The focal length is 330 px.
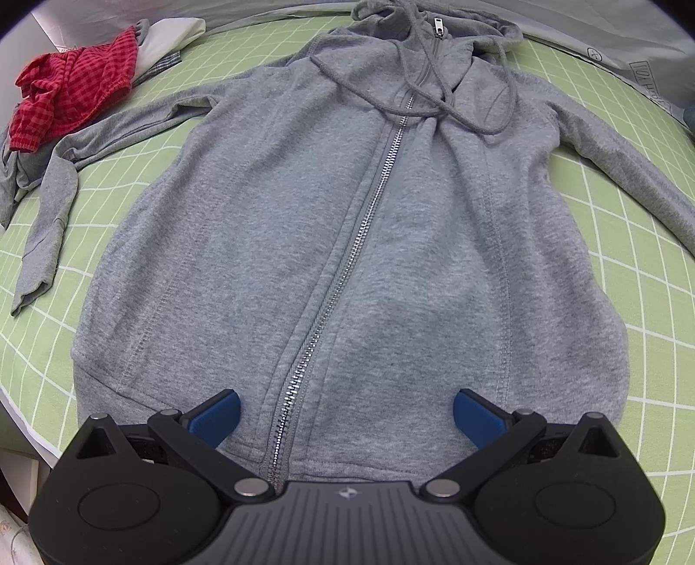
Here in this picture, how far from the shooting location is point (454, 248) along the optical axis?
162 millimetres

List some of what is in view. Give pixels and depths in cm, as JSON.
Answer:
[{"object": "grey hoodie", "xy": [348, 244], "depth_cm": 17.5}]

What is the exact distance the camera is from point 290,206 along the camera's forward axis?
187mm

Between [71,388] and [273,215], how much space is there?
0.640 ft

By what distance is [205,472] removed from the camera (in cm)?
6.4

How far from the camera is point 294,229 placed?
0.18m

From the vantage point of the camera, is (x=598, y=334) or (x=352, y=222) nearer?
(x=598, y=334)

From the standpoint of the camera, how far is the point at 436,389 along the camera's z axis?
14.0 centimetres

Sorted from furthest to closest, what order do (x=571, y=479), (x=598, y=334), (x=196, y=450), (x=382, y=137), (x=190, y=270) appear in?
(x=382, y=137), (x=190, y=270), (x=598, y=334), (x=196, y=450), (x=571, y=479)

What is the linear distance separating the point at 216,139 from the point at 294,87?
0.08m

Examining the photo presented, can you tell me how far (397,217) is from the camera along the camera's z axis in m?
0.17

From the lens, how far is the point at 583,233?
180 mm

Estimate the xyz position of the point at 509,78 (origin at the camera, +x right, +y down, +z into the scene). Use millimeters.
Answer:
(148, -217, 209)

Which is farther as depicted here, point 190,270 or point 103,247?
point 103,247

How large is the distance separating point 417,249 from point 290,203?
0.08m

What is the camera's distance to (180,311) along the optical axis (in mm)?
163

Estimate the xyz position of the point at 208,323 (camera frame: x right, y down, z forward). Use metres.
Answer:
(-0.073, 0.003, 0.161)

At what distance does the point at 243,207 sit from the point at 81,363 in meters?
0.14
